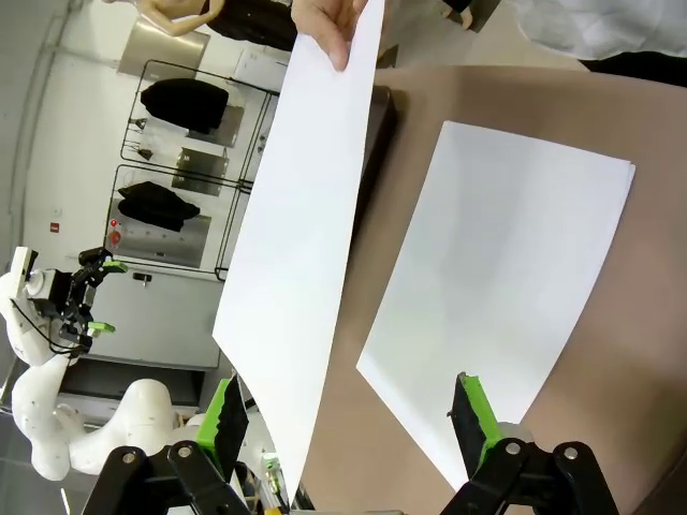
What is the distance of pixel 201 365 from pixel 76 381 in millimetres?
1793

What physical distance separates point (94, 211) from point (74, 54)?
168.9cm

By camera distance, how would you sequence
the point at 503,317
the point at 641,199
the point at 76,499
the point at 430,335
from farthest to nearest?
the point at 76,499, the point at 430,335, the point at 503,317, the point at 641,199

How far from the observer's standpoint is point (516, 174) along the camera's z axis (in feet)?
0.964

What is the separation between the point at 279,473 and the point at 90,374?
468.9cm

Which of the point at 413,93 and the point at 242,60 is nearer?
the point at 413,93

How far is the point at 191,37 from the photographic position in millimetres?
3130

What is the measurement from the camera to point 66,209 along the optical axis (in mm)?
3316

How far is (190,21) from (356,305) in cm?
167.3

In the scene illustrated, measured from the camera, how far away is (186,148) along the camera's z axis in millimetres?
3639

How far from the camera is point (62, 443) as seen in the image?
2.270 feet

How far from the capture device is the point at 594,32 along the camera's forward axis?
28.0cm

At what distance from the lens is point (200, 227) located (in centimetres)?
409.2

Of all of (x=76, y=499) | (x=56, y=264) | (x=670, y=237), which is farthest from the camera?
(x=76, y=499)

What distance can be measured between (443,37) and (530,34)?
161.8cm

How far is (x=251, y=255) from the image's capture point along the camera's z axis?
327mm

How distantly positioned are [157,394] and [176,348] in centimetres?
419.2

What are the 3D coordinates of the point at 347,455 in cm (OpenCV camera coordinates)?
(0.3, 23.4, 44.1)

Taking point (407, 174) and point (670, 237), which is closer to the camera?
point (670, 237)

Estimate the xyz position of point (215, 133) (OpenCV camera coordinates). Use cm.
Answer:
(-134.2, -138.2, 370.9)

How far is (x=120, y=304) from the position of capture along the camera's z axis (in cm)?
401.3

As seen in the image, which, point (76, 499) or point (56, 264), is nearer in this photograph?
point (56, 264)

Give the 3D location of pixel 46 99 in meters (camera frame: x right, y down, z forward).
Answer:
(-2.955, -1.663, 2.752)
